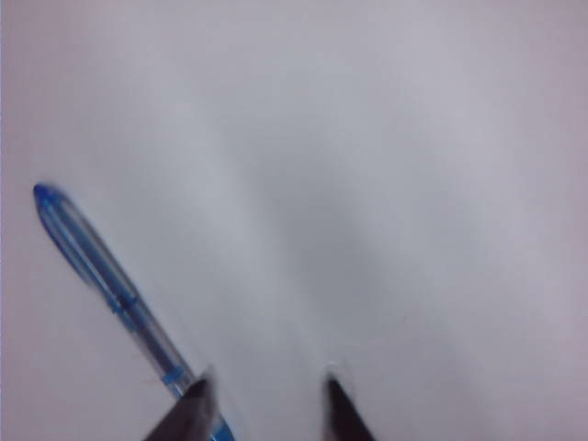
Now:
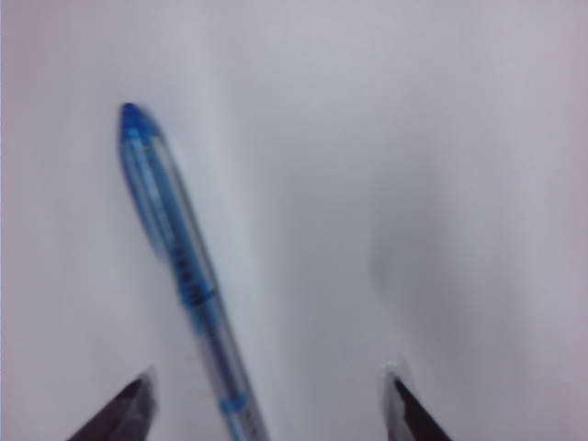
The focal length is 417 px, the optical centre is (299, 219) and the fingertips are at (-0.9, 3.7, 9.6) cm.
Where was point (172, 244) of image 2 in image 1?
[94, 271]
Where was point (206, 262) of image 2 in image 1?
[124, 278]
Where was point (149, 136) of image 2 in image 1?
[58, 202]
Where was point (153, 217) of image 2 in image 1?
[75, 256]
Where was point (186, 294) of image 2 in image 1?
[114, 304]
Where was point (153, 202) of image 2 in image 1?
[73, 246]
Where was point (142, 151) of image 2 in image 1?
[55, 214]
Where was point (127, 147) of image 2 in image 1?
[44, 213]
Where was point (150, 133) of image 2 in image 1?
[59, 200]
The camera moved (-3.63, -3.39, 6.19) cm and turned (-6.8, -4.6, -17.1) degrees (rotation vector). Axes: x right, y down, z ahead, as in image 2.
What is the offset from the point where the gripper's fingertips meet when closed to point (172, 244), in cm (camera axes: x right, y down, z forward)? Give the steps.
Same point in image 1: (94, 271)
Lens distortion: small
With the camera's turn undone = (94, 271) rotated by (6.8, 4.6, 17.1) degrees = (135, 166)
Parallax in y = 166 - 244 = -78 px
Pixels from centre = 166 - 219 = -53 px
Depth = (focal length * move down - pixels from centre * move ahead) / parallax = (417 * (-3.39) - (-53) * 6.19) / (-78) = (-1413.63 - (-328.07)) / (-78) = -1085.56 / (-78) = 13.9 cm
Right of the camera = (x - centre x) * depth / focal length = (172 - 299) * 13.9 / 417 = -4.2 cm
Down from the camera = (y - centre y) * depth / focal length = (244 - 219) * 13.9 / 417 = 0.8 cm
From the fingertips = (right, down, depth) - fingertips = (-4.2, 0.8, 13.9) - (-0.9, 3.7, 9.6) = (-3.3, -2.9, 4.3) cm
Between the fingers? no
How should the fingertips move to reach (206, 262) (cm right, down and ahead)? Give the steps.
Same point in image 1: (124, 278)
Lens distortion: small
With the camera's turn undone = (124, 278) rotated by (6.8, 4.6, 17.1) degrees = (160, 181)
Parallax in y = 181 - 262 = -81 px
Pixels from centre = 181 - 219 = -38 px
Depth = (focal length * move down - pixels from centre * move ahead) / parallax = (417 * (-3.39) - (-38) * 6.19) / (-81) = (-1413.63 - (-235.22)) / (-81) = -1178.41 / (-81) = 14.5 cm
Right of the camera = (x - centre x) * depth / focal length = (206 - 299) * 14.5 / 417 = -3.2 cm
Down from the camera = (y - centre y) * depth / focal length = (262 - 219) * 14.5 / 417 = 1.5 cm
From the fingertips = (right, down, depth) - fingertips = (-3.2, 1.5, 14.5) - (-0.9, 3.7, 9.6) = (-2.3, -2.2, 4.9) cm
Between the fingers? no
